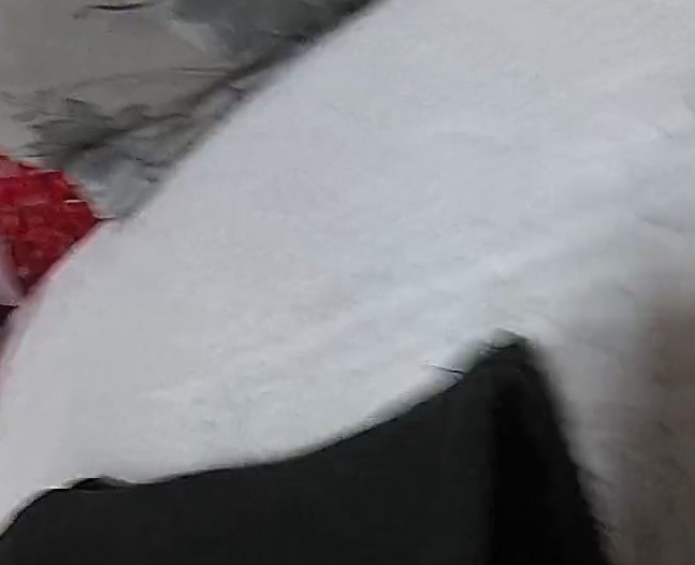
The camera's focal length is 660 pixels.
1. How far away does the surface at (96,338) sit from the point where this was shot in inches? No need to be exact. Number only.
19
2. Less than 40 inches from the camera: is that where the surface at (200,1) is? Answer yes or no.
Yes
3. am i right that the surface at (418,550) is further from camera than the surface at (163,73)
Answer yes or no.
No
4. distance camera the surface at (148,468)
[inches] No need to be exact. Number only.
12
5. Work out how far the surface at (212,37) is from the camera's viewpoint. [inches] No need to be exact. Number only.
18
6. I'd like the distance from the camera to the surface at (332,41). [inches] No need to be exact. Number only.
17
